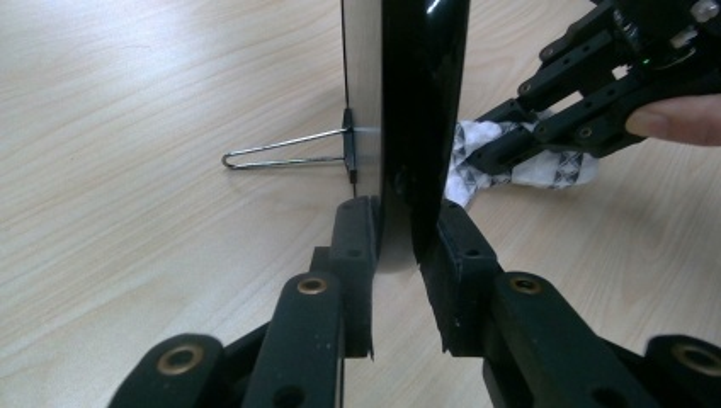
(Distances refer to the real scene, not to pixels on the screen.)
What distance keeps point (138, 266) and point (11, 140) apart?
0.103 meters

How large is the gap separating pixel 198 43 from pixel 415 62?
0.823 feet

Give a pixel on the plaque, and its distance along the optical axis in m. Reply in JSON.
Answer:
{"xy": [424, 102], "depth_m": 0.065}

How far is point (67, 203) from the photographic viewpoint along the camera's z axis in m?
0.182

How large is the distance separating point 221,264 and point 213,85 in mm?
126

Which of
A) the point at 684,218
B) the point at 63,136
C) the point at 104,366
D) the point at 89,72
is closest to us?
the point at 104,366

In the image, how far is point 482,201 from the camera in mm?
236

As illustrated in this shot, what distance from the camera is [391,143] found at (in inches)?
2.72

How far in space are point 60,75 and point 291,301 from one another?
0.248m

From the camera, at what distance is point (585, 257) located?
229mm

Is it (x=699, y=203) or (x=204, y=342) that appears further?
(x=699, y=203)

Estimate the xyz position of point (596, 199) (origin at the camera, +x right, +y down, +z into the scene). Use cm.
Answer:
(16.5, -0.3, 25.7)

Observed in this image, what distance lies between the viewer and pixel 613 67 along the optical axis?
19.4cm

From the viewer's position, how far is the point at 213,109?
231 mm

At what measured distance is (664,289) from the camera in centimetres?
22.8

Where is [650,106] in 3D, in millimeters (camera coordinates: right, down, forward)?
(128, -43, 162)

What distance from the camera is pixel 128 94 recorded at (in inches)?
8.82

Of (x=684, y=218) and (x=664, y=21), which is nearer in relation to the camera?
(x=664, y=21)

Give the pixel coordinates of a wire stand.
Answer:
(283, 153)
